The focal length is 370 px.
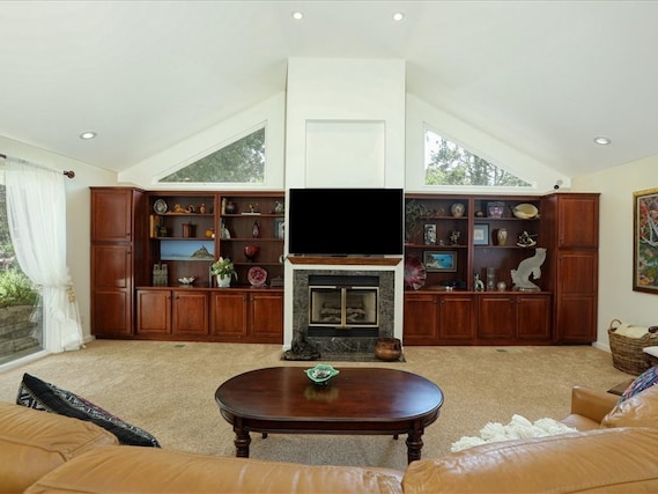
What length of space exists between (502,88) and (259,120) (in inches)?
138

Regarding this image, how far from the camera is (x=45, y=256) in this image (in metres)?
4.53

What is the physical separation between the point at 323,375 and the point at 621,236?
448cm

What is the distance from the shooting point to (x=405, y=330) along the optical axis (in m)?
5.06

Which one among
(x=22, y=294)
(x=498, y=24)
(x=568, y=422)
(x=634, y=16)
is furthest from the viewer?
(x=22, y=294)

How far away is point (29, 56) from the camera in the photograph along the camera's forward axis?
10.7 feet

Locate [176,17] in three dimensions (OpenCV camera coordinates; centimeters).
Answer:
(-141, -212, 346)

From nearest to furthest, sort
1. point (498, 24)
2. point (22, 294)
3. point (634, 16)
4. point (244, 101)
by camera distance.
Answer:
1. point (634, 16)
2. point (498, 24)
3. point (22, 294)
4. point (244, 101)

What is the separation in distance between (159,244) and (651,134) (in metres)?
6.67

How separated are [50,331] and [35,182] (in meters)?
1.83

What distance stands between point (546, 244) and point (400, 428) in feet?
14.3

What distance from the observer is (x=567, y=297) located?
4964 millimetres

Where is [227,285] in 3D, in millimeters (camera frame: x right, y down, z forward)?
(-1488, 562, 5454)

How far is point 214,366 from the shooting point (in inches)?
167

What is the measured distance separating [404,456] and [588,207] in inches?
176

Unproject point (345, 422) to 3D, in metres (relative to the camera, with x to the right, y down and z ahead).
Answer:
(0.09, 0.97, 2.01)

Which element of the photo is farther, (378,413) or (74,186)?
(74,186)

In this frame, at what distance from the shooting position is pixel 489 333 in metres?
5.05

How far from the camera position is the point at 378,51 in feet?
14.7

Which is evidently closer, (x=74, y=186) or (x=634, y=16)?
(x=634, y=16)

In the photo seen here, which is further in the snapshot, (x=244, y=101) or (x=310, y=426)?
(x=244, y=101)

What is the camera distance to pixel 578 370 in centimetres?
400

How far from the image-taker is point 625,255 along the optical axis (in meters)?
4.53
